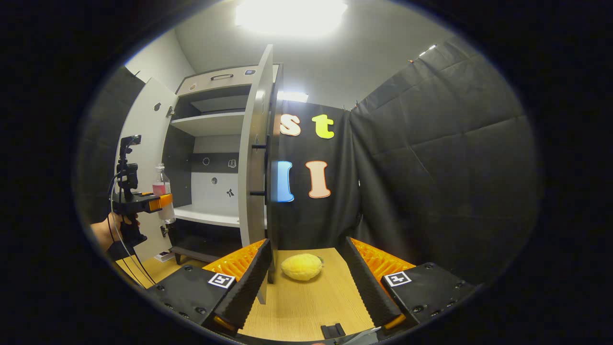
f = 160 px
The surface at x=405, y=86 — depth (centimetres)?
About 60.2cm from the camera.
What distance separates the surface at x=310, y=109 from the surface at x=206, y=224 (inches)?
Looks like 50.2in.
